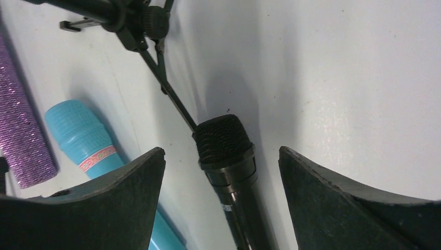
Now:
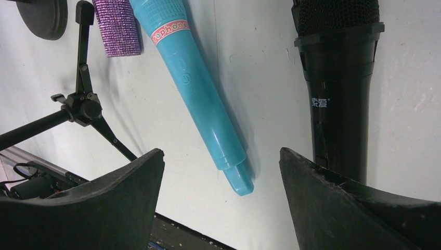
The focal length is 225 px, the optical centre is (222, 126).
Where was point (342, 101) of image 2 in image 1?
[243, 205]
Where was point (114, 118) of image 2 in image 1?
hidden
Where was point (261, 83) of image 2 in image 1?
[186, 186]
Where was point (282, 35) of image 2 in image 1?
[193, 148]
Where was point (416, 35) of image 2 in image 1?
[281, 143]
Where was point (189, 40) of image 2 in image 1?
[115, 163]
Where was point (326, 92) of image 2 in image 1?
[229, 200]
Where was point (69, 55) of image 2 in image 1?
out of view
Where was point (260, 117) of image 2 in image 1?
[191, 214]
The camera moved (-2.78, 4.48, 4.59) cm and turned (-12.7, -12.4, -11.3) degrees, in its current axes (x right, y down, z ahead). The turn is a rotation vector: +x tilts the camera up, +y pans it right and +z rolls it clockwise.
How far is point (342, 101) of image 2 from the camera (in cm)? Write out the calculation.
In image 1: (243, 205)
Lens distortion: small
Corrected for the turn = (243, 205) rotated by (12.7, 12.4, 11.3) degrees = (280, 161)
Shift in x = 280 - 342 = -62 px
Pixels from centre = 280 - 222 = 58 px
Depth = (focal length * move right - pixels from centre * move ahead) / shift = (225 * (-2.78) - 58 * 4.59) / (-62) = (-625.5 - 266.22) / (-62) = -891.72 / (-62) = 14.4 cm
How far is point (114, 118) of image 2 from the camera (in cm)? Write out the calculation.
In image 1: hidden, so can't triangulate
Estimated depth: about 32.5 cm
